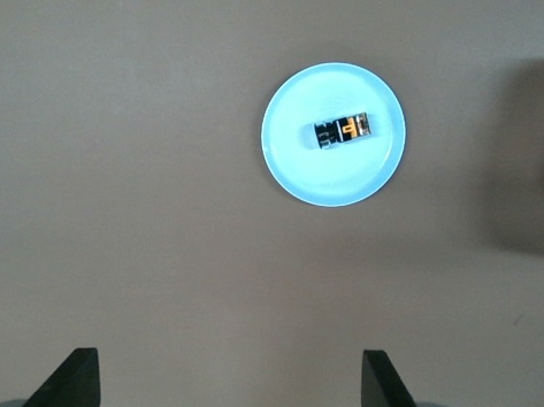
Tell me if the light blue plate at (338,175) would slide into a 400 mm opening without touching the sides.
Yes.
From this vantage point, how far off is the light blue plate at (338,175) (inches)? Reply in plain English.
Seen from the camera, the light blue plate at (338,175) lies at a depth of 23.7 in.
